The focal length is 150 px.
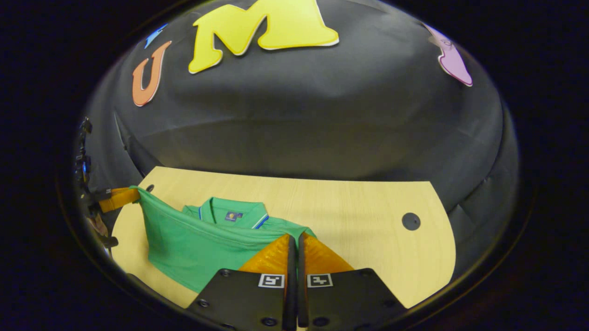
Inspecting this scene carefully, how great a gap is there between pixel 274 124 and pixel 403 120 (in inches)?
10.73

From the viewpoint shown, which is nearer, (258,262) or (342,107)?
(258,262)

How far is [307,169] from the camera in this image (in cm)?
38.2

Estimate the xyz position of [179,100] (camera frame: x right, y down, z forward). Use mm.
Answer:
(-308, -200, 271)

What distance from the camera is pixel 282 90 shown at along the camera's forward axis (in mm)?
240

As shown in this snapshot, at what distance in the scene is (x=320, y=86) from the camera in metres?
0.223

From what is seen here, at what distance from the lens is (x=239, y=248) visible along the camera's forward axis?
21.1cm

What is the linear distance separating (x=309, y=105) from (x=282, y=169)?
20.6cm

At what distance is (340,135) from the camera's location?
0.292m

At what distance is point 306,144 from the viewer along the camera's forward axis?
1.059ft

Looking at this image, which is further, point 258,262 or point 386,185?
point 386,185

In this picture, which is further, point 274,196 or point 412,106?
point 274,196

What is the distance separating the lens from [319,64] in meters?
0.195

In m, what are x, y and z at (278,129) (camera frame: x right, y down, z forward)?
(-0.033, -0.086, 0.306)

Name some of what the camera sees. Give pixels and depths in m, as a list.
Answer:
- collar (234, 213): 0.302 m
- shirt (196, 244): 0.207 m
- light wooden table (368, 207): 0.297 m

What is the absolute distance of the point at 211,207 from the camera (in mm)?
313

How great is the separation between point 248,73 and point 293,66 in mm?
85

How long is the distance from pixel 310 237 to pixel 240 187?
304 mm
